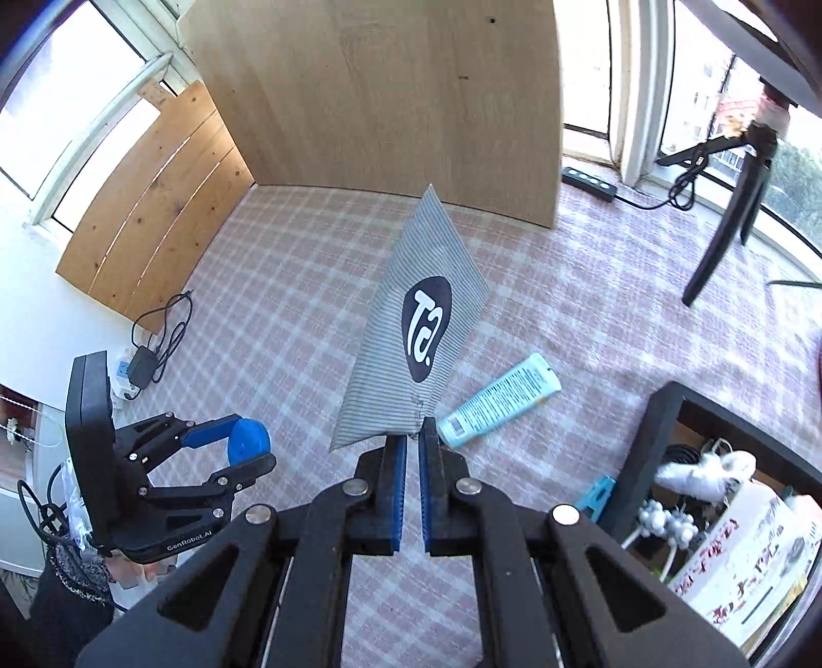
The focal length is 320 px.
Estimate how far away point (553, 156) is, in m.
0.22
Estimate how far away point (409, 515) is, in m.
0.24
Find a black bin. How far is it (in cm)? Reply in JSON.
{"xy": [648, 437], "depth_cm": 17.0}
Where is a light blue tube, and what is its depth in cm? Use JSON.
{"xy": [499, 401], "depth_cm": 23.9}
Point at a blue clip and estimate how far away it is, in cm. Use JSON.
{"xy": [596, 494], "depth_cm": 18.8}
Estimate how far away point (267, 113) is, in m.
0.34
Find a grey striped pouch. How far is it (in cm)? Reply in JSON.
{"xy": [419, 329], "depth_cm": 11.9}
